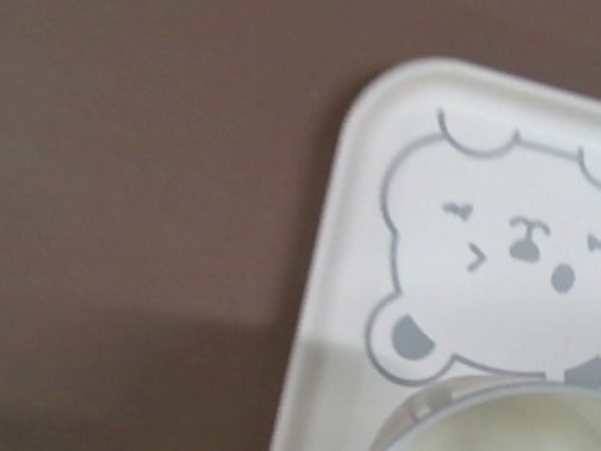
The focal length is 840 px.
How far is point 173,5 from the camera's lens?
26.9 cm

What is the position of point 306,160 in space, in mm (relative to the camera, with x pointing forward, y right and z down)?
(272, 3, -20)

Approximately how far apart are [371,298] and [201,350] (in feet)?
0.185

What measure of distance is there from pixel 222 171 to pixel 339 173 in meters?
0.037

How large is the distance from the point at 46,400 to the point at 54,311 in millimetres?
27

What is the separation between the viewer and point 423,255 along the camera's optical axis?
0.886ft

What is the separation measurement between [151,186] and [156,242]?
0.017 metres

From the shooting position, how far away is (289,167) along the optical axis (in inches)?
10.68

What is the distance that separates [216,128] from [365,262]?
63 millimetres

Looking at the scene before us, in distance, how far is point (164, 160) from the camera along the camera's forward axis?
0.879 ft

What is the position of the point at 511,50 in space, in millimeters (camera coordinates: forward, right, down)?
(278, 71, -58)

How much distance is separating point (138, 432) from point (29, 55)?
120 mm

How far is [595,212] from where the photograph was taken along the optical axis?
276 mm

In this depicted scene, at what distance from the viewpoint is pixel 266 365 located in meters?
0.269

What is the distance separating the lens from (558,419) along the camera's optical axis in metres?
0.217

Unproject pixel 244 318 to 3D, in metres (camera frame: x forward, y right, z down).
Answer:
(0.269, -0.017, 0.030)

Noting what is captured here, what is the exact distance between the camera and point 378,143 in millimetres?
269

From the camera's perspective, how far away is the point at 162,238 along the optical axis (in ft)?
0.877
